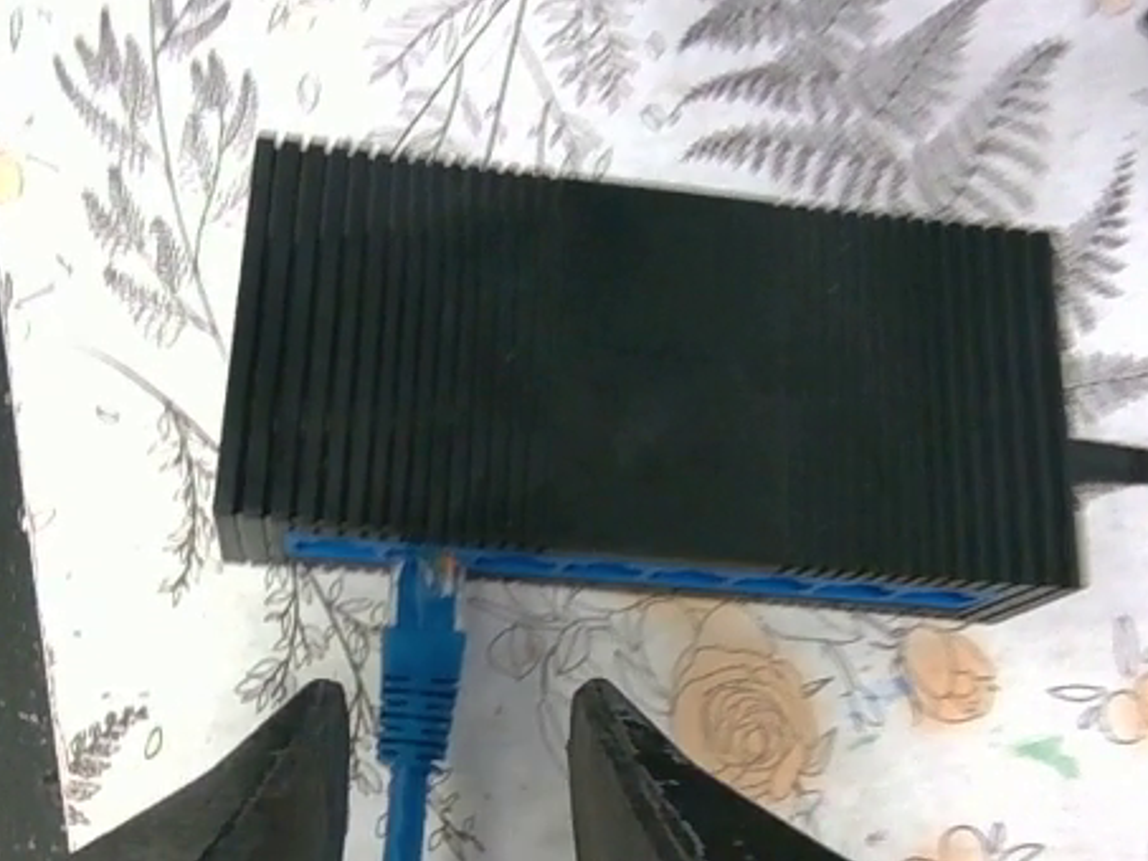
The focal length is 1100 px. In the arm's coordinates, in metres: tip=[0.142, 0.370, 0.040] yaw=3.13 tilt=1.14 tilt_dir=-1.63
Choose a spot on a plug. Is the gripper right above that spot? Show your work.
Plug: at (419, 669)
Spot straight below the gripper: (442, 723)
Error right in the picture ≈ -0.004 m
Error up in the picture ≈ 0.008 m
Picture right, in the arm's axes = (cos(yaw), sin(yaw)) = (cos(3.13), sin(3.13)) = (-1.000, 0.012)
Picture up, in the arm's axes = (-sin(yaw), cos(yaw)) = (-0.012, -1.000)
Move = error right × picture right + error up × picture up = -0.004 × (-1.000, 0.012) + 0.008 × (-0.012, -1.000) = (0.004, -0.008) m
Target = tip + move = (0.142, 0.370) + (0.004, -0.008) = (0.146, 0.362) m
Distance to move = √(0.004² + (-0.008)²) = 0.009 m
Lined up (within 0.02 m)? 0.009 < 0.02, so yes
